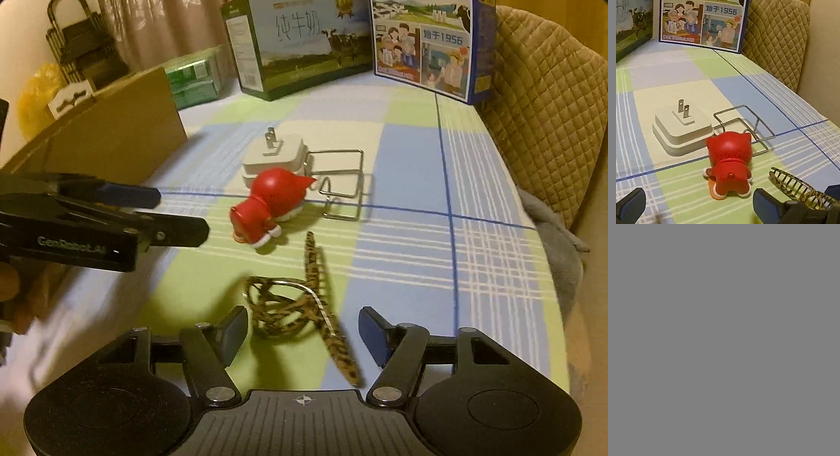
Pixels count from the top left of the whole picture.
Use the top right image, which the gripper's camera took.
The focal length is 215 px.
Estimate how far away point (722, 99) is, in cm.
34.5
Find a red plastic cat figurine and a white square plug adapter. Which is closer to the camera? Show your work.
Red plastic cat figurine: pixel (730, 166), depth ≈ 20.1 cm
White square plug adapter: pixel (681, 130), depth ≈ 23.7 cm
Depths: 20.1 < 23.7
Closer to the camera: red plastic cat figurine
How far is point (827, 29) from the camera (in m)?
0.673
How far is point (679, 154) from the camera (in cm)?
24.5
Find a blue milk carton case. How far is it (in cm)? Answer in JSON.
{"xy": [706, 3], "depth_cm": 44.8}
